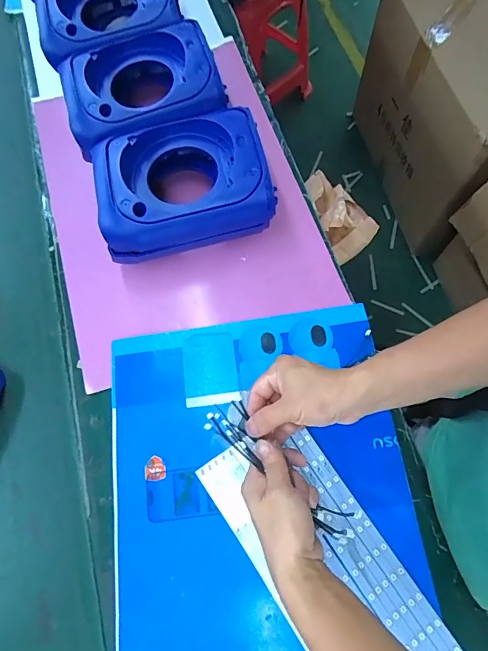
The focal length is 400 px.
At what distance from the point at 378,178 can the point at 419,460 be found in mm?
1152

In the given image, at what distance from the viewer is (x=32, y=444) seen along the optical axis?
50.6 centimetres

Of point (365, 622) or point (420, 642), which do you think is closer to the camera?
point (365, 622)

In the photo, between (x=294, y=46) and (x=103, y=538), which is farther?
(x=294, y=46)

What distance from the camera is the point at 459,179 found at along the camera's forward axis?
103.9cm

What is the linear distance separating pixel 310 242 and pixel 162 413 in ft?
1.11

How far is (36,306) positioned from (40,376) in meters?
0.10

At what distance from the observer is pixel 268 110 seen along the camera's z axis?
0.64 meters

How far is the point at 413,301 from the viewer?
1285 mm

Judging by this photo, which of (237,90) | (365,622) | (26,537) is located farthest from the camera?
(237,90)

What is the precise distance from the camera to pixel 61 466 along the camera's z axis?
0.49m

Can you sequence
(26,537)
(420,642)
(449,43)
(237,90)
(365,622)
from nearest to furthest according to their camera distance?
(365,622) → (420,642) → (26,537) → (237,90) → (449,43)

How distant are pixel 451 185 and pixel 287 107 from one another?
667 millimetres

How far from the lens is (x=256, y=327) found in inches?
21.05

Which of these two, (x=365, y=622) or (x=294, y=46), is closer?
(x=365, y=622)

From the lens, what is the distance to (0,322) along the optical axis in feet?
1.83

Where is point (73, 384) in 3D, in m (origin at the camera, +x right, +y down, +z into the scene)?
(-0.223, 0.077, 0.519)

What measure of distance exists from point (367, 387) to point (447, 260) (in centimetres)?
103.9

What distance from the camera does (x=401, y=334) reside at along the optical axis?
4.072ft

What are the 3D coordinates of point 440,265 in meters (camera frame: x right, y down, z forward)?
(0.619, -0.188, 1.257)

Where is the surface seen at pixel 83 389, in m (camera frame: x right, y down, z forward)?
(-0.208, 0.082, 0.516)

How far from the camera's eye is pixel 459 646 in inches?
15.94

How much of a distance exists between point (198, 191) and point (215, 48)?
27.5cm
